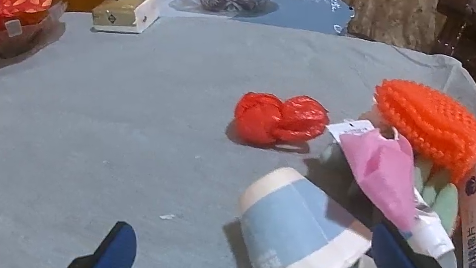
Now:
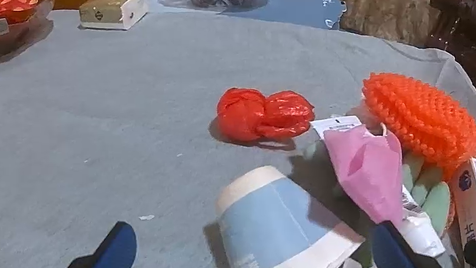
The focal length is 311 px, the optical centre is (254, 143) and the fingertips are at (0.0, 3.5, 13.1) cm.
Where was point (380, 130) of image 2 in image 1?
[391, 134]
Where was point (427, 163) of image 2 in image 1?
[437, 166]
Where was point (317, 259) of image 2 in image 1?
[334, 256]
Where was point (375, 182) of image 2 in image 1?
[390, 182]
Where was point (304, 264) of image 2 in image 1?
[322, 260]
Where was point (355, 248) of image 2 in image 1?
[370, 245]
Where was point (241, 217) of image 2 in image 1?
[263, 216]
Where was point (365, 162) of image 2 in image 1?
[381, 164]
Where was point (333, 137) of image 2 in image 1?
[349, 140]
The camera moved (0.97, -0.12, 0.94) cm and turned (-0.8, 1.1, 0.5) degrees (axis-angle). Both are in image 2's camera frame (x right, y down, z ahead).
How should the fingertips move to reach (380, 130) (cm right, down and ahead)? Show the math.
In image 1: (391, 134)
Lens distortion: too large to triangulate
Depth ≈ 24.2 cm
Right of the camera ≈ 10.4 cm
Down from the camera ≈ -1.1 cm
Offset = (right, down, depth) - fingertips = (10.4, -1.1, 24.2) - (0.0, 3.5, 13.1) = (10.4, -4.6, 11.1) cm
Between the fingers? no
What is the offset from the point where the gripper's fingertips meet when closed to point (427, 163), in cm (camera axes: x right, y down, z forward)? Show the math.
In image 1: (437, 166)
Lens distortion: too large to triangulate
Depth ≈ 22.9 cm
Right of the camera ≈ 14.4 cm
Down from the camera ≈ 1.7 cm
Offset = (right, down, depth) - fingertips = (14.4, 1.7, 22.9) - (0.0, 3.5, 13.1) = (14.4, -1.8, 9.8) cm
Between the fingers? no
